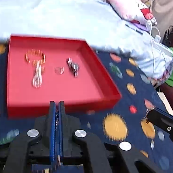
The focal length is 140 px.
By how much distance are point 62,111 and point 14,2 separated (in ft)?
2.255

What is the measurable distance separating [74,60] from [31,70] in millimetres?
145

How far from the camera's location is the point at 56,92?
0.329 meters

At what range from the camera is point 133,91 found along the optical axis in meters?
0.440

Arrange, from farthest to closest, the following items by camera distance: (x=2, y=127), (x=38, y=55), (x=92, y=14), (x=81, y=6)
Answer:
(x=81, y=6)
(x=92, y=14)
(x=38, y=55)
(x=2, y=127)

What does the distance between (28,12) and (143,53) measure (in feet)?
1.799

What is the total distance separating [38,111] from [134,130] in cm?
23.3

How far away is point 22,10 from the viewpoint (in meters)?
0.503

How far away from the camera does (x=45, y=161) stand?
0.226 feet

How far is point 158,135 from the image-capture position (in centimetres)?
34.8

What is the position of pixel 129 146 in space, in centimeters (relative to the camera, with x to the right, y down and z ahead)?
(2.6, 3.4, 7.4)

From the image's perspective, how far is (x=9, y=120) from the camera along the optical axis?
0.779ft

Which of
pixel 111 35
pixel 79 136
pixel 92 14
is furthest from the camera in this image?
pixel 92 14

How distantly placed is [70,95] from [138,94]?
226 mm

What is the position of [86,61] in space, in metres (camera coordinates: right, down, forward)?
(0.001, -0.077, 0.449)

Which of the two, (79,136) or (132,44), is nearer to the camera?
(79,136)

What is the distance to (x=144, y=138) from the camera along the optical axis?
1.067 ft

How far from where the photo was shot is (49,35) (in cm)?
43.2

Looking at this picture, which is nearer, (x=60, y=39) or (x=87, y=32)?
(x=60, y=39)

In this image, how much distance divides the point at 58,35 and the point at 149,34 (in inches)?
31.72

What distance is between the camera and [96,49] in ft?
1.671

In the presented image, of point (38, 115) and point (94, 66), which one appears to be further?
point (94, 66)

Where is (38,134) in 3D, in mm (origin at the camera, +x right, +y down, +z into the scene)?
(-26, 29, 77)
